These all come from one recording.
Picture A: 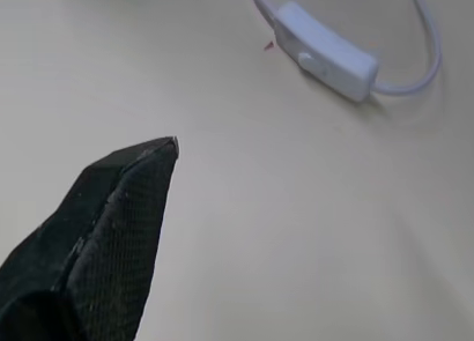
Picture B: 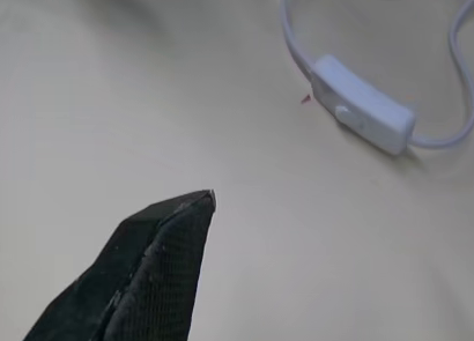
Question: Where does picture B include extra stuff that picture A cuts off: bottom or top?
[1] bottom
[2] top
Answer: 2

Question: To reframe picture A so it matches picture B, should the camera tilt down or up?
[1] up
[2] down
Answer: 1

